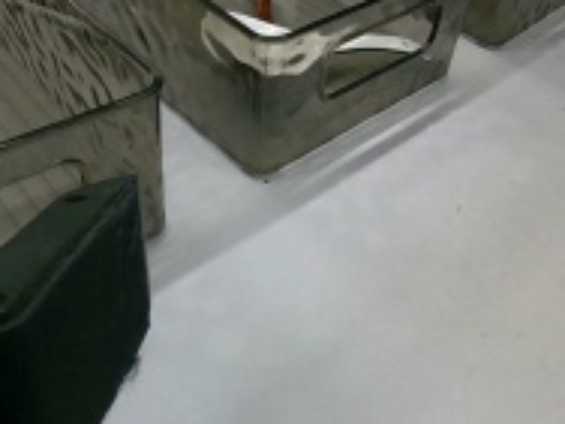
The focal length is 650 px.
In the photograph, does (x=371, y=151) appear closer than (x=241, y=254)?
No

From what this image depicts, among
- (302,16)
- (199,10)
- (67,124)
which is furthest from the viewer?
(302,16)

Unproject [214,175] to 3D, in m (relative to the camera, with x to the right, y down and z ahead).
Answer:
(-0.030, -0.017, 0.306)

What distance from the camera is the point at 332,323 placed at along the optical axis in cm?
25.6

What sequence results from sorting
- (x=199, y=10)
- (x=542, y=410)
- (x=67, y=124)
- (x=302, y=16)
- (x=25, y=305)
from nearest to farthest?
(x=25, y=305), (x=67, y=124), (x=542, y=410), (x=199, y=10), (x=302, y=16)

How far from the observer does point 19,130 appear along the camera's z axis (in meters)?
0.315

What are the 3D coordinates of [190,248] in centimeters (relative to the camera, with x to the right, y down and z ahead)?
(-3.7, 1.5, 27.7)

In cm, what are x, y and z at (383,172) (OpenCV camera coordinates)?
(5.0, -1.9, 31.6)

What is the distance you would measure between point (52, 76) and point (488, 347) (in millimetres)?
231

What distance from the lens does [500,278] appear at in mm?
276

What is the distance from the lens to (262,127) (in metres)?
0.282

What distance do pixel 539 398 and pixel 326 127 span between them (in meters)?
0.152

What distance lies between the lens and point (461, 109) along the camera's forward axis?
354 millimetres

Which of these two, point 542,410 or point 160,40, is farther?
point 160,40

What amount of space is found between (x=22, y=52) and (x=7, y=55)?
0.060 ft

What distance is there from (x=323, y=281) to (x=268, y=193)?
0.174 ft

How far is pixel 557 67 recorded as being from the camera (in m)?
0.391

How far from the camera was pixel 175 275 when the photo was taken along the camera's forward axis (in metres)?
0.267

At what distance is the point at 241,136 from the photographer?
29.5cm

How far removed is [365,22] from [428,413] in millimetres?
162

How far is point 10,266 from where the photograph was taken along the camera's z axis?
0.245ft

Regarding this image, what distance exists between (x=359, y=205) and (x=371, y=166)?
2.8 centimetres

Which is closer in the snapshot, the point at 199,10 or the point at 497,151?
the point at 199,10
